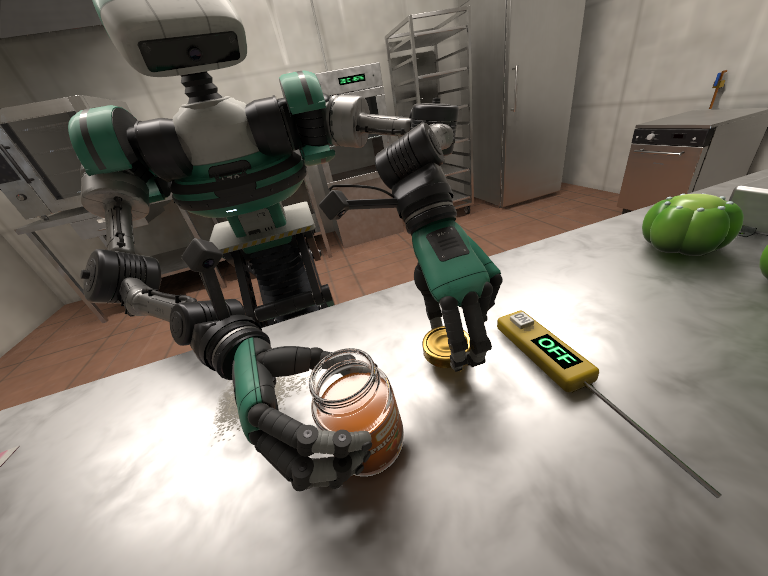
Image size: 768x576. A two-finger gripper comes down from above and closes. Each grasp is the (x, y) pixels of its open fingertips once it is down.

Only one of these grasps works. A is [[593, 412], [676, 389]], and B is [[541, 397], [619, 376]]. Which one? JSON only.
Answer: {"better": "B", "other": "off_balance"}

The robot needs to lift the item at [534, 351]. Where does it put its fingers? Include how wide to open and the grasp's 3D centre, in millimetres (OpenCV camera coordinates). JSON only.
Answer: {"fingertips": [[555, 395], [603, 374]], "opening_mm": 60, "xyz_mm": [202, 99, 305]}

